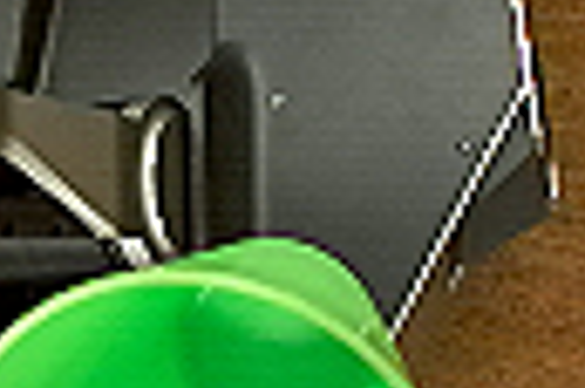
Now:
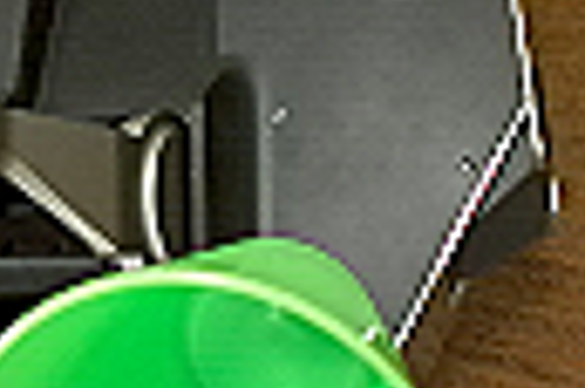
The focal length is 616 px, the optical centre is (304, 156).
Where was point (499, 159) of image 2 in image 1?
[499, 139]
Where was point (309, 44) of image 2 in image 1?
[308, 29]
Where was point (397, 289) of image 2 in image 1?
[396, 269]
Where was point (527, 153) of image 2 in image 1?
[526, 134]
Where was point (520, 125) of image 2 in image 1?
[520, 105]
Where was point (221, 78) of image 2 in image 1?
[220, 64]
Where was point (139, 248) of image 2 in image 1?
[139, 233]
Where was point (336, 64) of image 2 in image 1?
[335, 50]
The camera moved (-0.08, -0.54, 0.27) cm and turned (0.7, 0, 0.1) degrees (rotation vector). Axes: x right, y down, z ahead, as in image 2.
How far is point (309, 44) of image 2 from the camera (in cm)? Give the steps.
Match in image 1: (308, 29)
Lens distortion: small
Without the rotation = (308, 29) rotated by (-0.7, 0, -0.1) degrees = (308, 37)
Shift in y = 37 - 44 = -7 px, too small to triangulate
Depth ~ 46.1 cm
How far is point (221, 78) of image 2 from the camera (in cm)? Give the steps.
Match in image 1: (220, 64)
Lens distortion: small
Without the rotation = (220, 64) rotated by (-0.7, 0, -0.1) degrees = (220, 72)
Shift in y = 72 - 78 = -6 px, too small to triangulate
Depth ~ 47.3 cm
